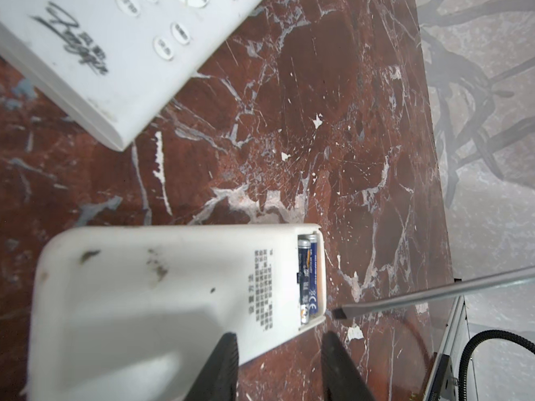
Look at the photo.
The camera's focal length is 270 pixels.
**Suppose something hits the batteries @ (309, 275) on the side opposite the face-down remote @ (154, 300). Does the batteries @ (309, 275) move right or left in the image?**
left

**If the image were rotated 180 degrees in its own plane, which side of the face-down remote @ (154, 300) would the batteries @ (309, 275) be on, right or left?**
left

